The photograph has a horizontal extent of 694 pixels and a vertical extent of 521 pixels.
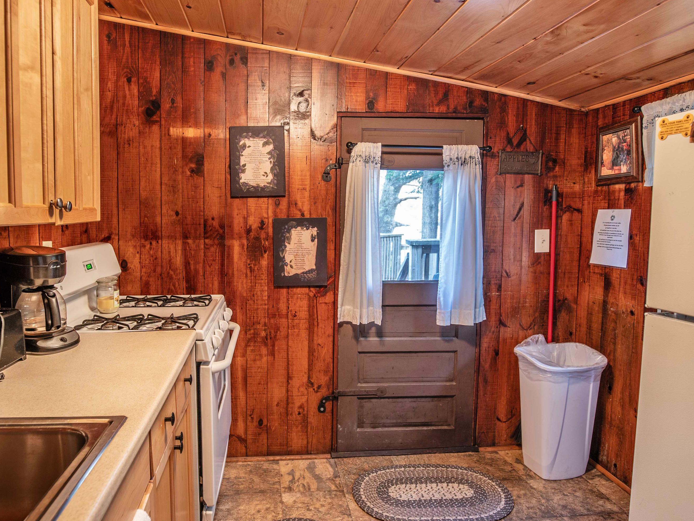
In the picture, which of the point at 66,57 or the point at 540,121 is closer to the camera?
the point at 66,57

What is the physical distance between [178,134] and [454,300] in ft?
5.81

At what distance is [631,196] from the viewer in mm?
2378

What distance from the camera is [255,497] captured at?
205 cm

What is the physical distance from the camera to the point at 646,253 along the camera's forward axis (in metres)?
2.31

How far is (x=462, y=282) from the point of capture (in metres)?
2.43

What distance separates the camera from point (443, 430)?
2605 mm

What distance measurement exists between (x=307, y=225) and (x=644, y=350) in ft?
4.93

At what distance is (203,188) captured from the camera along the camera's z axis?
2.20 metres

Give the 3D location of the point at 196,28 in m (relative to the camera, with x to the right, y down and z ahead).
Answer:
(-0.77, -1.19, 2.02)

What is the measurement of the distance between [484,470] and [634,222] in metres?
1.53

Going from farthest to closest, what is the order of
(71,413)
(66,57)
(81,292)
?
(81,292) → (66,57) → (71,413)

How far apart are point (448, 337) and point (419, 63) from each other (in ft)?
4.99

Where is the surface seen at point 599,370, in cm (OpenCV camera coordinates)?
(129, 57, 242)

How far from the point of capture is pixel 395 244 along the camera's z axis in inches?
96.2

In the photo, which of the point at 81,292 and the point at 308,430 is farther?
the point at 308,430

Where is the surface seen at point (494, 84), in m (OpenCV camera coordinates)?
(0.80, -0.98, 2.42)

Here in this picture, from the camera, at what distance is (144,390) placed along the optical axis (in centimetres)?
103

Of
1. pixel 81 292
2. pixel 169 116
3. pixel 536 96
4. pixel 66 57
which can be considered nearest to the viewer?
pixel 66 57

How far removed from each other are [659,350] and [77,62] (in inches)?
82.2

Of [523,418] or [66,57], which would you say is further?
[523,418]

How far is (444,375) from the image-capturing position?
2.59 metres

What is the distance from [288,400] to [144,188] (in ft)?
4.72
